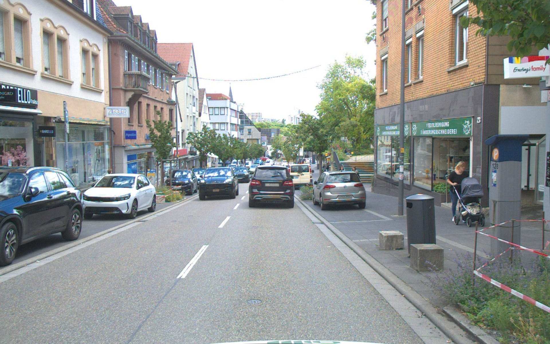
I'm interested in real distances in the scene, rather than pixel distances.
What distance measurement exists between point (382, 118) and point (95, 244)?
18588mm

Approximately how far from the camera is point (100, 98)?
83.6ft

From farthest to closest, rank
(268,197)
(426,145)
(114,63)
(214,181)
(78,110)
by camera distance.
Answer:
(114,63) → (214,181) → (78,110) → (426,145) → (268,197)

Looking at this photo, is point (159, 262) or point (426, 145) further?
point (426, 145)

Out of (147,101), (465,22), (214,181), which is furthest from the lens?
(147,101)

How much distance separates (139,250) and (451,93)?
11.9m

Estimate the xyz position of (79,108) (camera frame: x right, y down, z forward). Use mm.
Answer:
(-9731, -2824, 22524)

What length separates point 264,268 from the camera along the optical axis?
7.48m

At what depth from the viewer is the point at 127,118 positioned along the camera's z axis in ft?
85.9

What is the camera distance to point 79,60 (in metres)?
22.6

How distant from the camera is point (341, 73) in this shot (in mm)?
70349

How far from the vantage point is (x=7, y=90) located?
15.9 metres

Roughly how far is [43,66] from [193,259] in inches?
568

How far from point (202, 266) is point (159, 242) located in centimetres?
334

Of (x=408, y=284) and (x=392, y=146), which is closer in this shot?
(x=408, y=284)

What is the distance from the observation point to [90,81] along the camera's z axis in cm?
2409

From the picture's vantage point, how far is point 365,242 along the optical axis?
10.1m

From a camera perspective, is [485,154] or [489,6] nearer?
[489,6]

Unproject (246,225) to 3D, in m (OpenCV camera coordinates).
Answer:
(-0.97, 1.55, 13.50)

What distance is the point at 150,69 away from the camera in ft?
119

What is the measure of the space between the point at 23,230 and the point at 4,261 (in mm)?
758

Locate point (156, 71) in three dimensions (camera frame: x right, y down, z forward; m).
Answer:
(-10.32, -7.78, 38.80)

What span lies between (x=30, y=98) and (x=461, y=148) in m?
17.0
